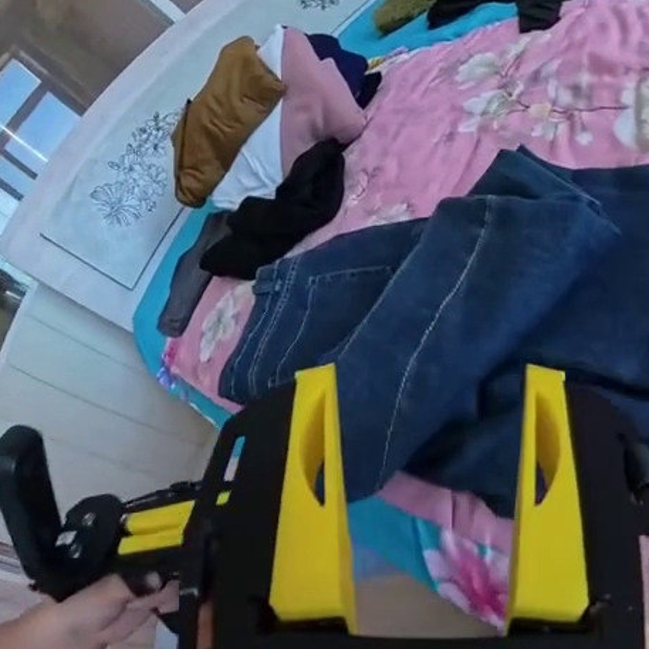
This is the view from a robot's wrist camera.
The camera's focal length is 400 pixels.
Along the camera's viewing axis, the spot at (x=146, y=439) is 141.9 cm out.
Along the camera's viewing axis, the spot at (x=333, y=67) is 68.0 cm out.
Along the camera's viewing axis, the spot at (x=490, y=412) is 25.3 cm out.
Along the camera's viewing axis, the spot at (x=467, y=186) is 42.2 cm out.
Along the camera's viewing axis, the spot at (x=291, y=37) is 63.3 cm out.
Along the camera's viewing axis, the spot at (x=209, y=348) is 69.5 cm out.
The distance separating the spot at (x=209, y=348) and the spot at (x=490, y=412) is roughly 54.3 cm.
